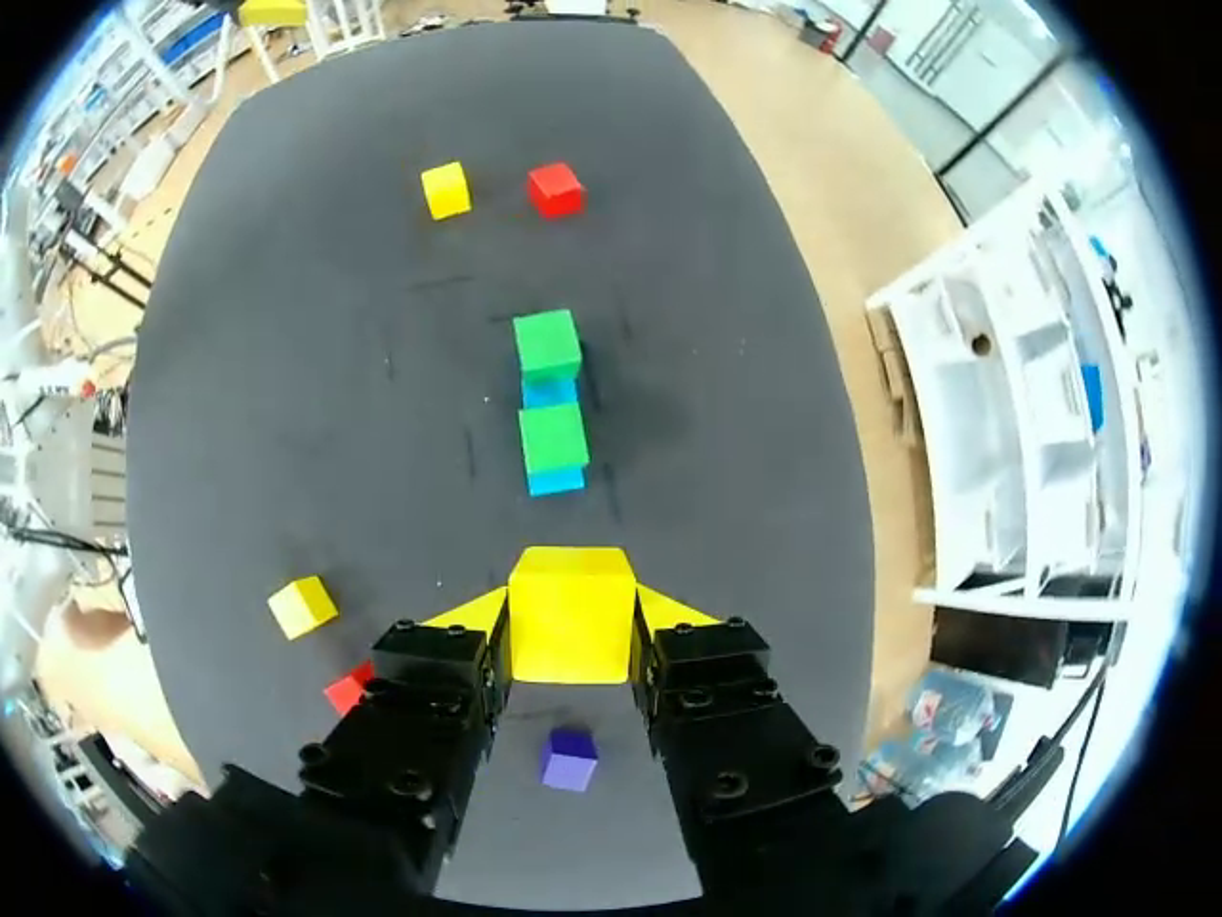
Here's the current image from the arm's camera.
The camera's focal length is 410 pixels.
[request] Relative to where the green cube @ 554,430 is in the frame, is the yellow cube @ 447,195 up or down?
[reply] up
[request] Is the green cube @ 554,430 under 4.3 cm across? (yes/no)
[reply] yes
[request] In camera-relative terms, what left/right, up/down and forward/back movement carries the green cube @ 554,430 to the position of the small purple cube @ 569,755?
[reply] 0.5 cm right, 19.8 cm down, 0.2 cm forward
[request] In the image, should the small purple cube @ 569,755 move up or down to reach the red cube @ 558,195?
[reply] up
